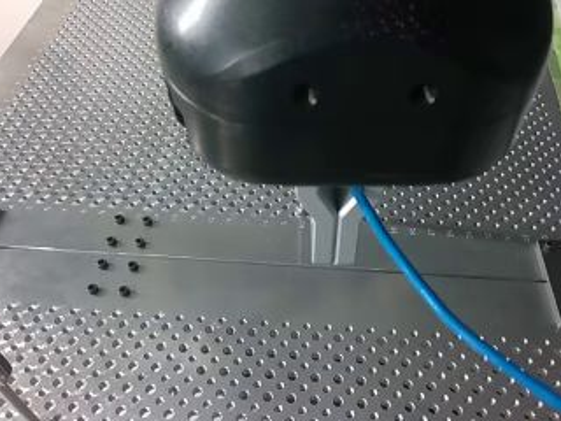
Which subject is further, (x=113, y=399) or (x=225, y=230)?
(x=225, y=230)

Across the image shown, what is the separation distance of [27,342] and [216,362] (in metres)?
0.172

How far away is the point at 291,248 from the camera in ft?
1.825

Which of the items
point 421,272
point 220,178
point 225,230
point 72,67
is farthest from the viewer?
point 72,67

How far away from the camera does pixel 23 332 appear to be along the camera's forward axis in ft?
1.613

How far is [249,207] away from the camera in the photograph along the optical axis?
59.4cm

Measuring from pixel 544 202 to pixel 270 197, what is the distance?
31.0cm

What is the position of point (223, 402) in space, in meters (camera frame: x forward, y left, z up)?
(0.445, 0.048, -0.162)

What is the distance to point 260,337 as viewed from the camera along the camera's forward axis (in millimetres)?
486

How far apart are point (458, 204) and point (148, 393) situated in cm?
38.1

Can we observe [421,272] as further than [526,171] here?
No

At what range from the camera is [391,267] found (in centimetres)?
53.8

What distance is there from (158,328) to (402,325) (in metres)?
0.227

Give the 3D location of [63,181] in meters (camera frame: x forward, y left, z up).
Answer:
(0.622, 0.248, 0.033)

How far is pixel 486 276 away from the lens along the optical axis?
1.742ft

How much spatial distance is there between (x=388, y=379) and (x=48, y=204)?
40.7cm

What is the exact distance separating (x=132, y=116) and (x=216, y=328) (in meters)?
0.338

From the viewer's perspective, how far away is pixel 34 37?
0.826 metres

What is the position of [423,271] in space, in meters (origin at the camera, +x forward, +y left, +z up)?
(0.536, -0.145, -0.061)

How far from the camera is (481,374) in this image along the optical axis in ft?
1.516

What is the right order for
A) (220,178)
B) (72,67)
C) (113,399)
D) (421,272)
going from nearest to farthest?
(113,399)
(421,272)
(220,178)
(72,67)

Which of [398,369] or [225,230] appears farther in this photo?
[225,230]

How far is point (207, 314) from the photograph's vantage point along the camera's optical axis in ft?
1.649
